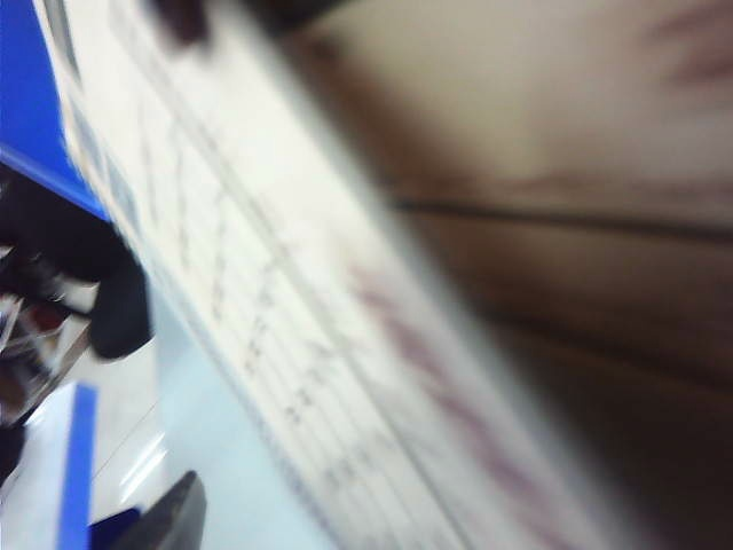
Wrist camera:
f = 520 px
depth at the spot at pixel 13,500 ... 17.2 inches
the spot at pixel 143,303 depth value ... 45.9 inches
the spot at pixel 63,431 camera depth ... 16.9 inches
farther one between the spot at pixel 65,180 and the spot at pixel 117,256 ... The spot at pixel 117,256
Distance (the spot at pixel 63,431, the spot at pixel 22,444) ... 2.9 inches
